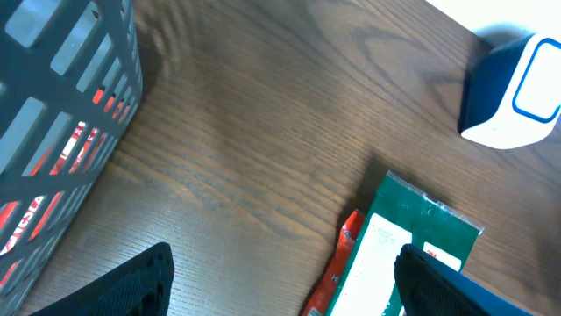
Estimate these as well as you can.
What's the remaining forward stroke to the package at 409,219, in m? 0.164 meters forward.
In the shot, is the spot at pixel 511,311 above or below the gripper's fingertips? The spot at pixel 511,311 appears below the gripper's fingertips in the shot.
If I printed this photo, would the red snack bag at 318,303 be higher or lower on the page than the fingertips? In the photo, the red snack bag at 318,303 appears lower than the fingertips.
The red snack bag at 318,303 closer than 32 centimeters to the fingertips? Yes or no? Yes
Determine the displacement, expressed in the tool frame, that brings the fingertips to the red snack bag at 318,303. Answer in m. It's 0.036 meters right, 0.183 meters down and 0.121 meters forward in the gripper's frame.
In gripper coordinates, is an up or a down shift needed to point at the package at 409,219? In the tool frame, pointing straight at the package at 409,219 requires the gripper to move down.
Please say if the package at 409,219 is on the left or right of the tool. It's right for the package at 409,219.
